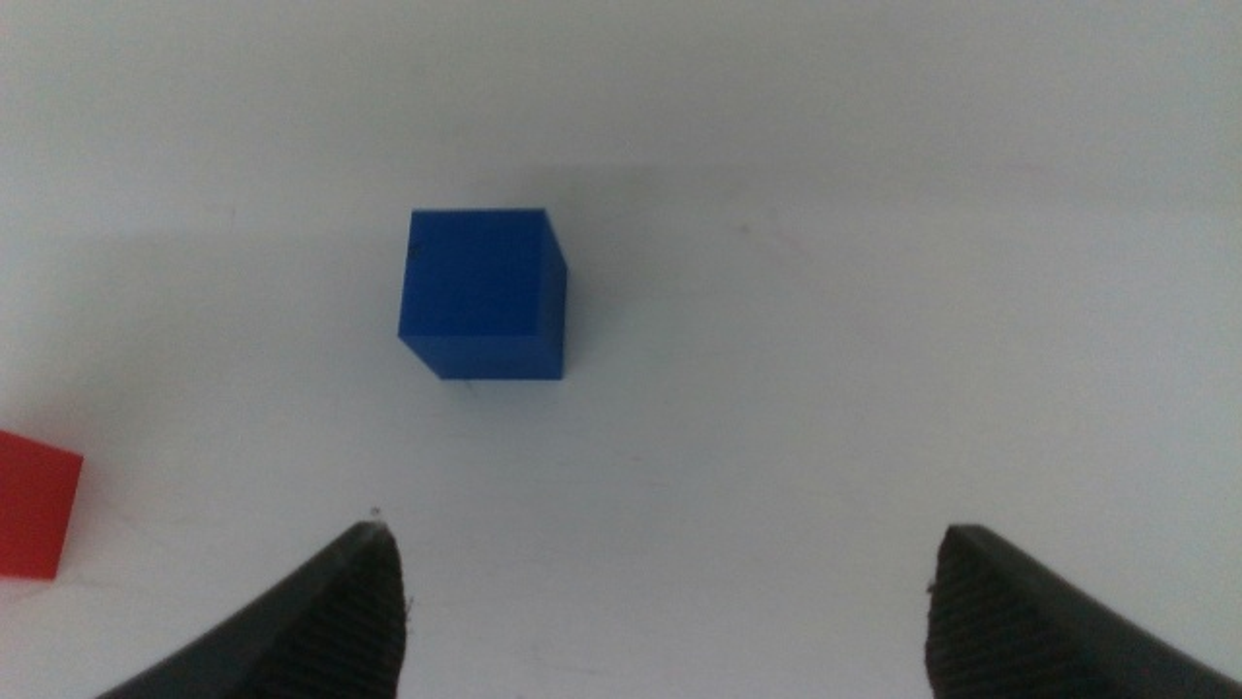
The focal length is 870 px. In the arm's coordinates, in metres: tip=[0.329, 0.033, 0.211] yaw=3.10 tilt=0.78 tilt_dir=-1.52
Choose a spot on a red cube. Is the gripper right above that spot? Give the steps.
Red cube: at (35, 505)
Going straight down, the gripper lands at: (692, 688)
Error right in the picture: about -0.242 m
Error up in the picture: about 0.062 m
Picture right, in the arm's axes = (cos(yaw), sin(yaw)) = (cos(3.10), sin(3.10)) = (-0.999, 0.042)
Picture up, in the arm's axes = (-sin(yaw), cos(yaw)) = (-0.042, -0.999)
Move = error right * picture right + error up * picture up = -0.242 * (-0.999, 0.042) + 0.062 * (-0.042, -0.999) = (0.239, -0.072) m
New position = tip + move = (0.329, 0.033) + (0.239, -0.072) = (0.568, -0.039) m
Length of the move = sqrt(0.239^2 + (-0.072)^2) = 0.250 m
Lined up (within 0.02 m)? 0.250 >= 0.02, so no
